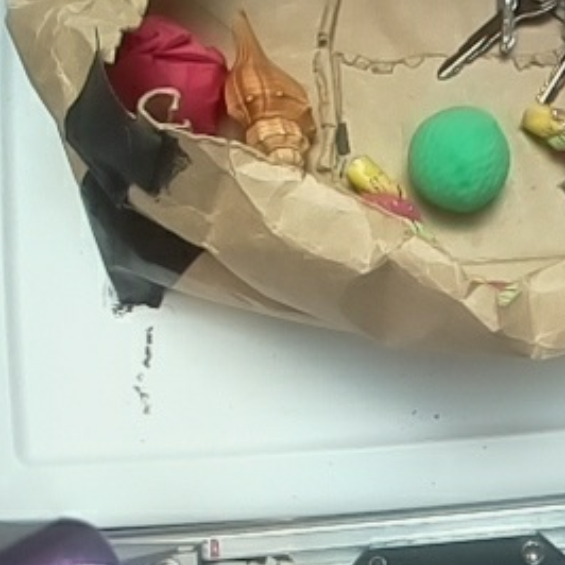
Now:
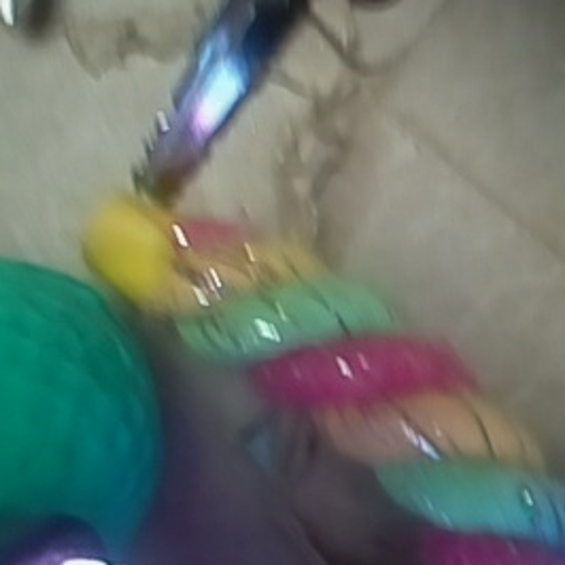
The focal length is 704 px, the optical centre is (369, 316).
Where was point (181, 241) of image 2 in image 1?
[555, 113]
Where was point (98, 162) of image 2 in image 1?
[519, 95]
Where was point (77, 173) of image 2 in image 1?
[513, 98]
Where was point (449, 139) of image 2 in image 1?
out of view
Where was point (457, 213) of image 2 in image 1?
out of view
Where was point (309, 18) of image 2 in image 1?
out of view
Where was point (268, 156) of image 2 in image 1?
out of view
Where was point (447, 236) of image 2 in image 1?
out of view
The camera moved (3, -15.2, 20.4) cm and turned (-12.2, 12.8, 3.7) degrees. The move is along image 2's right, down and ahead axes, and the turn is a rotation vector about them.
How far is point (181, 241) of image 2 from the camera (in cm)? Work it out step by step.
Same point in image 1: (555, 113)
Lens distortion: small
Without the rotation = (555, 113) rotated by (12.2, -12.8, -3.7) degrees = (383, -61)
Parallax in y = -61 - 241 = -302 px
Pixels from centre = -61 - 316 = -377 px
Depth = (focal length * move down - pixels from centre * move ahead) / parallax = (704 * (-15.2) - (-377) * 20.4) / (-302) = (-10700.8 - (-7690.8)) / (-302) = -3010 / (-302) = 10.0 cm
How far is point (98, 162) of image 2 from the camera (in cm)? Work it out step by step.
Same point in image 1: (519, 95)
Lens distortion: small
Without the rotation = (519, 95) rotated by (12.2, -12.8, -3.7) degrees = (345, -83)
Parallax in x = 345 - 98 = 247 px
Pixels from centre = 345 - 369 = -24 px
Depth = (focal length * move right - pixels from centre * move ahead) / parallax = (704 * 3 - (-24) * 20.4) / 247 = (2112 - (-489.6)) / 247 = 2601.6 / 247 = 10.5 cm
